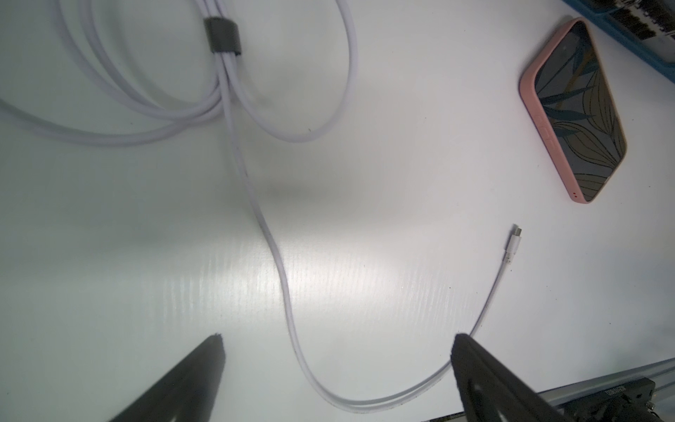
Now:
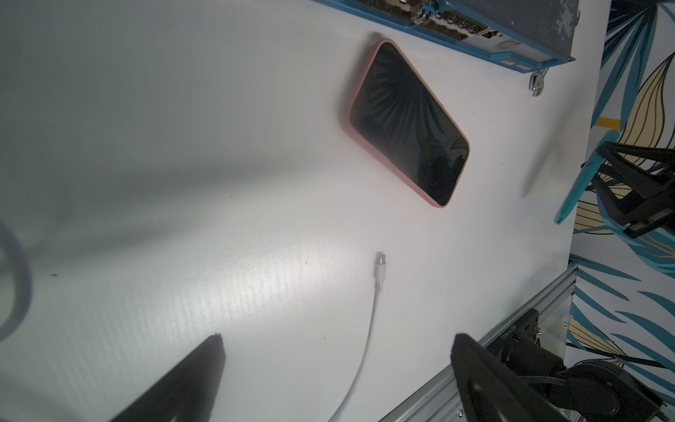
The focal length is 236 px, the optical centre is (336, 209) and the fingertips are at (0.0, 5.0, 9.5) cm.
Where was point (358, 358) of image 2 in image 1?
[470, 325]
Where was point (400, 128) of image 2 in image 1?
[567, 111]
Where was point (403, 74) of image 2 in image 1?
[585, 56]
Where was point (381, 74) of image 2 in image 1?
[568, 50]
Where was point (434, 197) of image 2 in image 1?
[582, 188]
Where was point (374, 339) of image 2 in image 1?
[488, 314]
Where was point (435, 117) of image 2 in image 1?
[602, 109]
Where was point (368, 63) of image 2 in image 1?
[559, 38]
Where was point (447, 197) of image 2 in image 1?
[593, 194]
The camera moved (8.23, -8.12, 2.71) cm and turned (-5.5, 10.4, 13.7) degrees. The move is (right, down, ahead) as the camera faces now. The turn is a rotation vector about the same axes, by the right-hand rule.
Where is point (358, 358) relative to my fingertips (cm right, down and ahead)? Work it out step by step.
Same point in image 1: (470, 325)
Lens distortion: small
Without the rotation = (470, 325) rotated by (5.5, -10.4, -13.7) degrees = (433, 264)
Disparity in y = 264 − 358 = -94 px
Pixels from centre = 264 − 209 = 55 px
Depth = (focal length × move down − pixels from centre × move ahead) / disparity = (236 × (-8.12) − 55 × 2.71) / (-94) = (-1916.32 − 149.05) / (-94) = -2065.37 / (-94) = 22.0 cm
Right of the camera ≈ 2.0 cm
Down from the camera ≈ 13.0 cm
Offset = (right, down, depth) − fingertips = (2.0, 13.0, 22.0) − (0.0, 5.0, 9.5) = (2.0, 8.0, 12.5) cm
Between the fingers? no
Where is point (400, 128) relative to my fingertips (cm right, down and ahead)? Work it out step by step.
Same point in image 1: (567, 111)
Lens distortion: small
Without the rotation = (567, 111) rotated by (5.5, -10.4, -13.7) degrees = (476, 55)
Disparity in x = 476 − 400 = 76 px
Pixels from centre = 476 − 336 = 140 px
Depth = (focal length × move right − pixels from centre × move ahead) / disparity = (236 × 8.23 − 140 × 2.71) / 76 = (1942.28 − 379.4) / 76 = 1562.88 / 76 = 20.6 cm
Right of the camera ≈ 5.6 cm
Down from the camera ≈ -6.5 cm
Offset = (right, down, depth) − fingertips = (5.6, -6.5, 20.6) − (0.0, 5.0, 9.5) = (5.6, -11.5, 11.1) cm
Between the fingers? no
